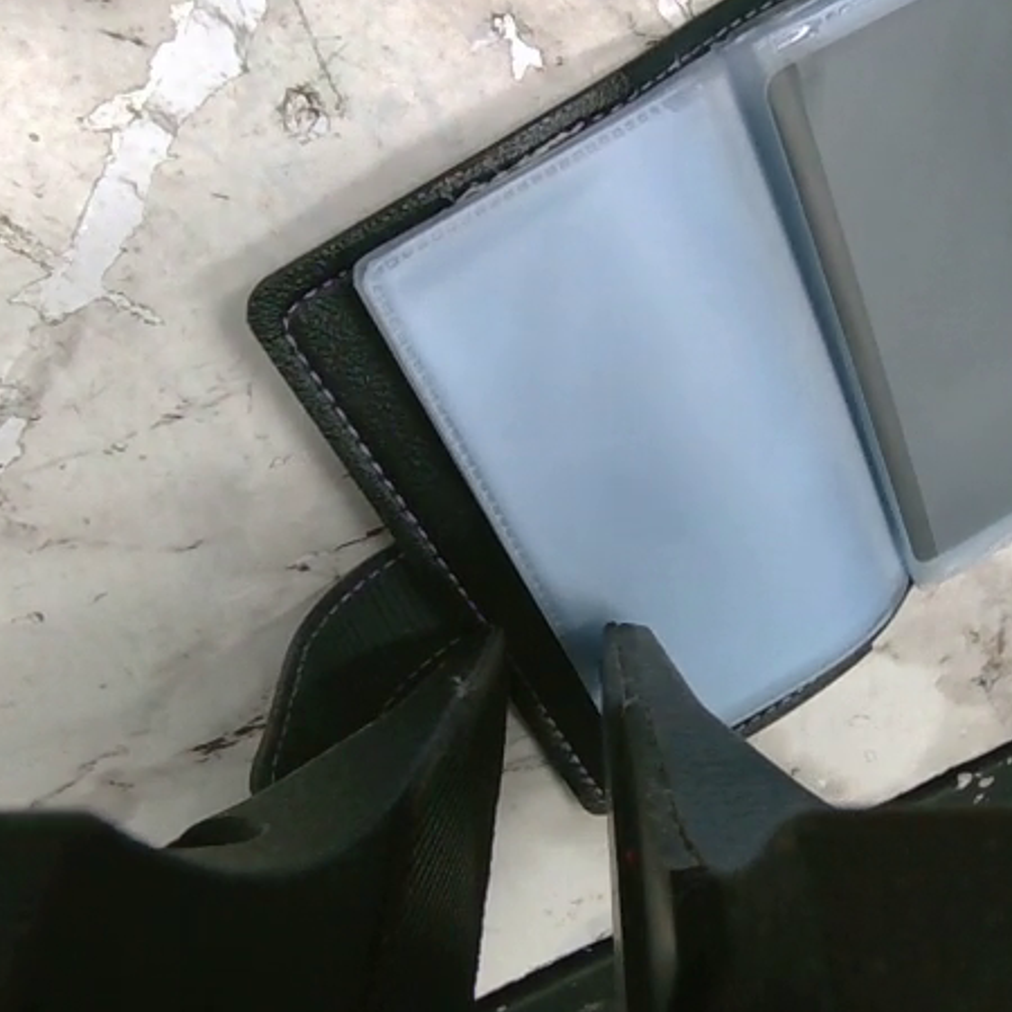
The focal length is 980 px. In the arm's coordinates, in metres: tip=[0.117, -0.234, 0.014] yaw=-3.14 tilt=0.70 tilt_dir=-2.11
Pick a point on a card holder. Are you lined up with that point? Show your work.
Card holder: at (821, 576)
Spot straight below the gripper: (552, 640)
Offset right in the picture ~ 0.049 m
Offset up in the picture ~ 0.004 m
Picture right, in the arm's axes = (cos(yaw), sin(yaw)) = (cos(-3.14), sin(-3.14)) = (-1.000, -0.002)
Picture up, in the arm's axes = (-sin(yaw), cos(yaw)) = (0.002, -1.000)
Move = offset right * picture right + offset up * picture up = 0.049 * (-1.000, -0.002) + 0.004 * (0.002, -1.000) = (-0.049, -0.004) m
New position = tip + move = (0.117, -0.234) + (-0.049, -0.004) = (0.068, -0.238) m
Length of the move = sqrt((-0.049)**2 + (-0.004)**2) = 0.049 m
Lined up (within 0.02 m)? 0.049 >= 0.02, so no
